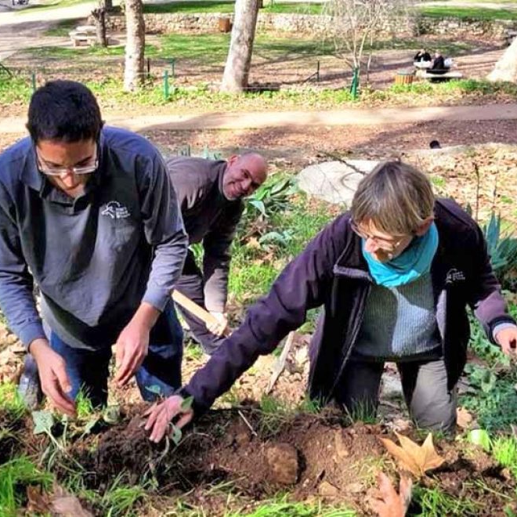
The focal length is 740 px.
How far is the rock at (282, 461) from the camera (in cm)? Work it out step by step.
Edges: (282, 443), (282, 484)
Actual size: about 11.5 cm
Apparent size = 484 - 443 = 41 px
Depth = focal length * actual size / apparent size = 740 * 11.5 / 41 = 207.6 cm
